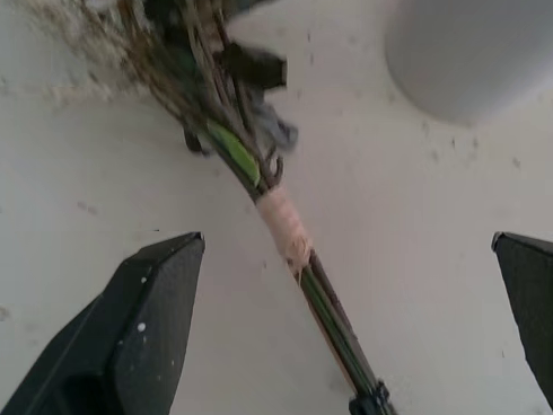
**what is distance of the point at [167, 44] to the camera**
0.150 metres, roughly.

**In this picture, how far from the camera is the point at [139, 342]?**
Roughly 0.068 metres from the viewpoint.

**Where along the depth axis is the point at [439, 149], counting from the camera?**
Approximately 0.209 metres.

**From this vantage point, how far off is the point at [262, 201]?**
Approximately 0.163 metres.

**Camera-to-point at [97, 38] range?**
Maybe 0.162 metres.

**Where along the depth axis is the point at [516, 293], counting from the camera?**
That's 0.091 metres.

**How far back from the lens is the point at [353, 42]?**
Roughly 0.220 metres.

